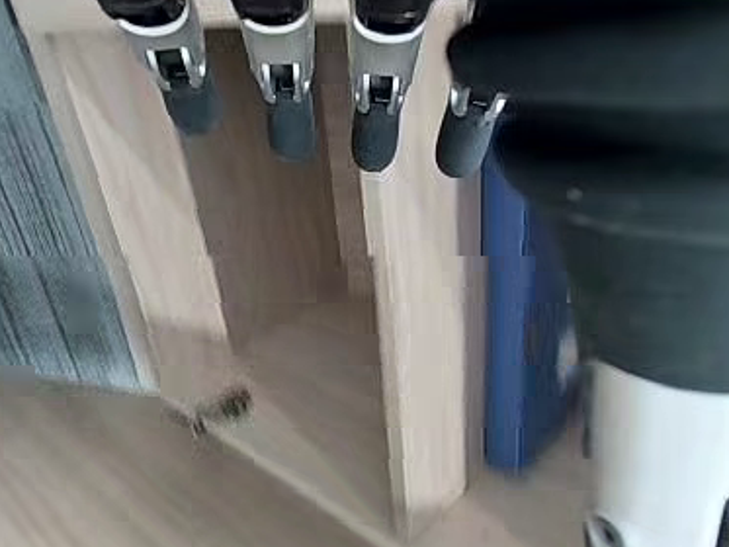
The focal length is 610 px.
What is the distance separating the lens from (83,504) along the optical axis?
56.9cm

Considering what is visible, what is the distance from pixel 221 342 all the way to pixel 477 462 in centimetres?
38.2

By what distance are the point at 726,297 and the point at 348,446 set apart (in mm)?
593

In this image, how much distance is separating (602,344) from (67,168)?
720mm

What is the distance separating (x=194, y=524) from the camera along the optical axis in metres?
0.545

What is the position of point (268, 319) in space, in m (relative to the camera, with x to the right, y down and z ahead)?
(-0.132, 0.064, 0.835)

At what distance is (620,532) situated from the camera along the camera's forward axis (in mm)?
80

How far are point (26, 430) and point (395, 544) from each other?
443mm

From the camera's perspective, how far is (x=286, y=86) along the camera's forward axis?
0.177 metres

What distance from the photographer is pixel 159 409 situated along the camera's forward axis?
70.3cm

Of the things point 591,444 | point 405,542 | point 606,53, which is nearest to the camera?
point 606,53

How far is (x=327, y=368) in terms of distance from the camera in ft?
2.433

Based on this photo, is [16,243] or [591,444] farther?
[16,243]

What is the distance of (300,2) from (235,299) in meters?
0.670

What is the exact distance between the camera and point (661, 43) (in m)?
0.051

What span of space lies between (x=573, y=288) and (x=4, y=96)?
2.291ft

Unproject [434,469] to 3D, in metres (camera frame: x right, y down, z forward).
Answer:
(0.061, 0.172, 0.531)

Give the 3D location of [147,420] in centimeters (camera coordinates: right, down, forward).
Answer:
(-25.0, 17.0, 68.7)

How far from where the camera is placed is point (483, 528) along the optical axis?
52.3 centimetres

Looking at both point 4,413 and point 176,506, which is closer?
point 176,506

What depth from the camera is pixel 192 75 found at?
0.161 meters

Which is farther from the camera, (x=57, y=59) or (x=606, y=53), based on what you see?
(x=57, y=59)

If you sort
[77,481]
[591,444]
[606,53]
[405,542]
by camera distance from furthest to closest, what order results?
[77,481], [405,542], [591,444], [606,53]
